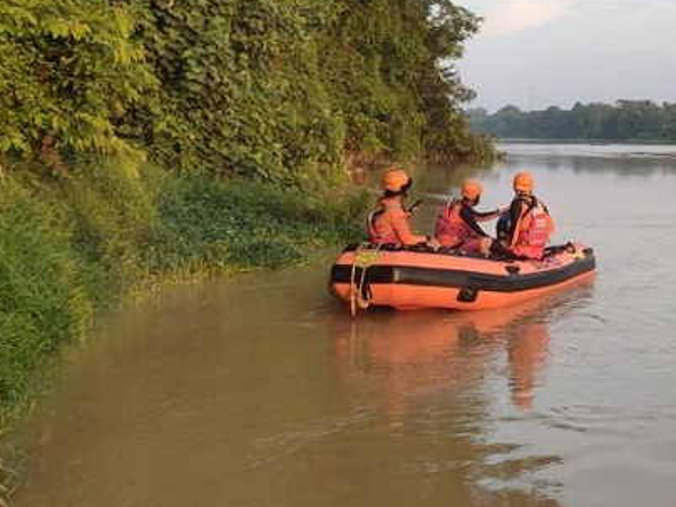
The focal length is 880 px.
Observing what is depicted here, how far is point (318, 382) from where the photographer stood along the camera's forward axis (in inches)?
264

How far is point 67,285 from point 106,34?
2055 mm

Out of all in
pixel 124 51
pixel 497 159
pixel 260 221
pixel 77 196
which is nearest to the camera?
pixel 124 51

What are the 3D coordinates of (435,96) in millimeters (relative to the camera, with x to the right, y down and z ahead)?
(3578, -5756, 31882)

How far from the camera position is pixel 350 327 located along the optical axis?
8495 mm

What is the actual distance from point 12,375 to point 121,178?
438 cm

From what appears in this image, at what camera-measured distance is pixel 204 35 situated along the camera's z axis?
10.7 metres

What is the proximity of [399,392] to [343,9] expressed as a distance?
56.9 ft

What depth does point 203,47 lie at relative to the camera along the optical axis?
427 inches

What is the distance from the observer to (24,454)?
5134 mm

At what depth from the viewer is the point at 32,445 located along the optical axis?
5321mm

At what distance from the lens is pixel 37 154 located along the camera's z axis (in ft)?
28.1

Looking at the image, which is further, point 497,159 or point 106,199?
point 497,159

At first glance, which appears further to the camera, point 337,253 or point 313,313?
point 337,253

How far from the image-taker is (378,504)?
4.52 m

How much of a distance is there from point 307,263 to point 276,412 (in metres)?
5.57

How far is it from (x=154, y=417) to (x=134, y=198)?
429cm

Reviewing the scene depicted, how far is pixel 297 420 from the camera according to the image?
5799mm

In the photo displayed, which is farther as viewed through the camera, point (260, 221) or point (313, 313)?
point (260, 221)

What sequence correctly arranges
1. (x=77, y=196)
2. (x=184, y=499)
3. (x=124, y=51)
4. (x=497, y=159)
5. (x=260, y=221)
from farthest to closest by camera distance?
(x=497, y=159)
(x=260, y=221)
(x=77, y=196)
(x=124, y=51)
(x=184, y=499)

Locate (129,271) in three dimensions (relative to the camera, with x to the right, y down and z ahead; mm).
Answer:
(-2082, 179, 9204)

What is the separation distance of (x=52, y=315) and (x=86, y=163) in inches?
123

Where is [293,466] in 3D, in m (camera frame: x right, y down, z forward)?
(-0.24, 1.19, 5.06)
